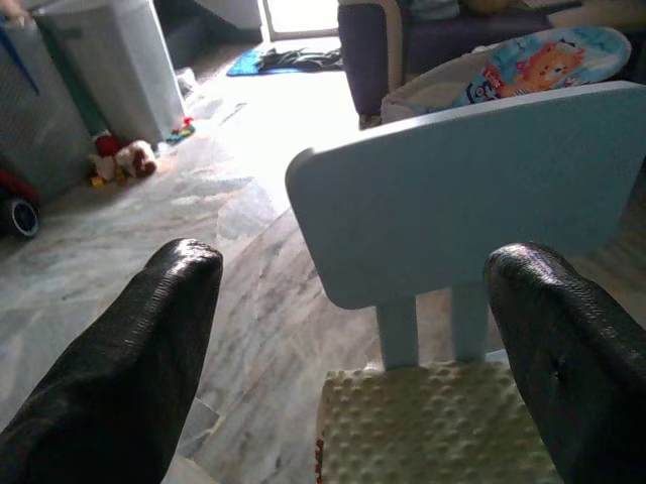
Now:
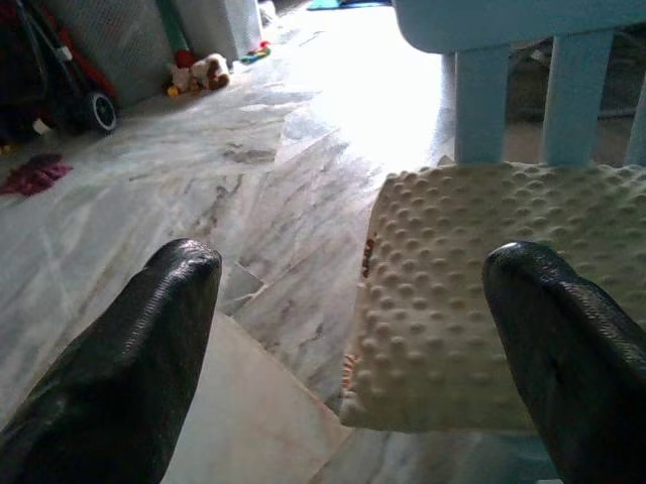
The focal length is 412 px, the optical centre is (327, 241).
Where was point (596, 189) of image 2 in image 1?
[492, 394]
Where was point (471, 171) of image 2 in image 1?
[396, 379]
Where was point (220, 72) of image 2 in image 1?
[146, 159]
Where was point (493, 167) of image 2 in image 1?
[412, 373]
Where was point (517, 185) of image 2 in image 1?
[433, 391]
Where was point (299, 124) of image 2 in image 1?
[233, 220]
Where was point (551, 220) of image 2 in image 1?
[461, 433]
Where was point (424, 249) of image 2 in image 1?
[366, 470]
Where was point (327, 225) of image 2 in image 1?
[273, 341]
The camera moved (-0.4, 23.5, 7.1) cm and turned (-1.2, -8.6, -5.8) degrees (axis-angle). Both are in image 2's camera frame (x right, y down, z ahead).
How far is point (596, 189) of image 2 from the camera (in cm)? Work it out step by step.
Match in image 1: (492, 394)
Lens distortion: small
Without the rotation = (492, 394) rotated by (1.2, 8.6, 5.8) degrees = (549, 415)
Parallax in y = 415 − 189 = 226 px
Pixels from centre = 415 − 241 = 174 px
Depth = (focal length × move down − pixels from centre × move ahead) / parallax = (412 × 23.5 − 174 × 7.1) / 226 = (9682 − 1235.4) / 226 = 8446.6 / 226 = 37.4 cm
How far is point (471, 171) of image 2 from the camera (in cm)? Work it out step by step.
Match in image 1: (396, 379)
Lens distortion: small
Without the rotation = (396, 379) rotated by (1.2, 8.6, 5.8) degrees = (446, 384)
Parallax in y = 384 − 171 = 213 px
Pixels from centre = 384 − 241 = 143 px
Depth = (focal length × move down − pixels from centre × move ahead) / parallax = (412 × 23.5 − 143 × 7.1) / 213 = (9682 − 1015.3) / 213 = 8666.7 / 213 = 40.7 cm
